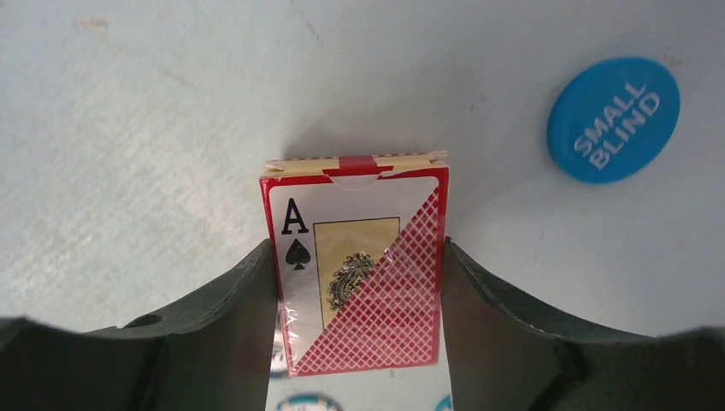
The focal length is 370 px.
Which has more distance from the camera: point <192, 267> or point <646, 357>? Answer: point <192, 267>
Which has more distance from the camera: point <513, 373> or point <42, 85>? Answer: point <42, 85>
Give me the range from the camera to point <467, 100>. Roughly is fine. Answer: 0.14 m
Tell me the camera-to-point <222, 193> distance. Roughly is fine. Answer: 0.15 m
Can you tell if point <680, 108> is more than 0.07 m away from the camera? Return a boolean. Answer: true
